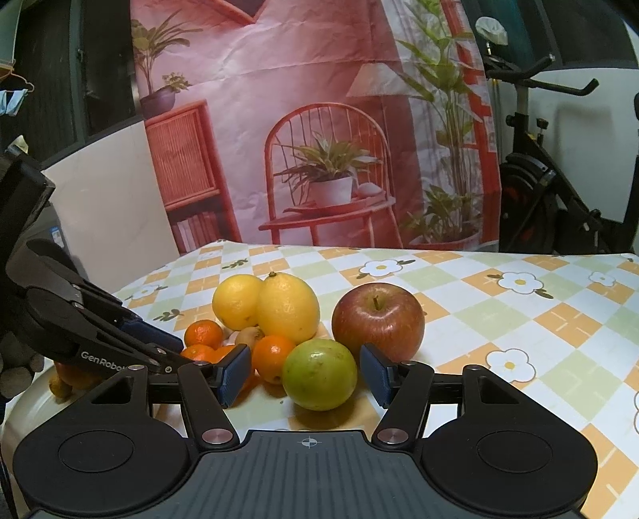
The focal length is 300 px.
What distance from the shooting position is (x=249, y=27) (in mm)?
653

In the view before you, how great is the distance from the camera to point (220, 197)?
2.753ft

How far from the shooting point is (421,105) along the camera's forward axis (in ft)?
2.713

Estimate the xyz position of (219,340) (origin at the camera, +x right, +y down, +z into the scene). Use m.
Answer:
(-0.079, 0.055, 0.259)

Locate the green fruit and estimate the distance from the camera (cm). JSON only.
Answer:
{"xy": [319, 373], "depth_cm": 16.6}

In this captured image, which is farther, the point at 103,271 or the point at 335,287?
the point at 103,271

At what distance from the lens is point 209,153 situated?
0.786 m

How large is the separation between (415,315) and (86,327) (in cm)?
19.9

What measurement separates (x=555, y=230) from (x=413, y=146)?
645 mm

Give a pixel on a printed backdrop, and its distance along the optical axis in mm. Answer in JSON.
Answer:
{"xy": [319, 139], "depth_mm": 830}

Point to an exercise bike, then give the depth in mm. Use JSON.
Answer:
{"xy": [538, 179], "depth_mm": 810}

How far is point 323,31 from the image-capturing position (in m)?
0.691

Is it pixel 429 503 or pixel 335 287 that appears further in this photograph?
pixel 335 287

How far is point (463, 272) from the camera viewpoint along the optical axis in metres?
0.315

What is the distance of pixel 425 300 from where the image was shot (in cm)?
28.1

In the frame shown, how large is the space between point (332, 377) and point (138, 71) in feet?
3.267

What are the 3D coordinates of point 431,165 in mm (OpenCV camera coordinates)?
(431, -396, 912)

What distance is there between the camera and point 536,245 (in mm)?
932

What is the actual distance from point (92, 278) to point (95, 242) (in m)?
0.173

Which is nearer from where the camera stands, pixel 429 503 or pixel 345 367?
pixel 429 503

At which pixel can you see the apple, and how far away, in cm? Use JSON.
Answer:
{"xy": [378, 319], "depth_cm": 18.3}
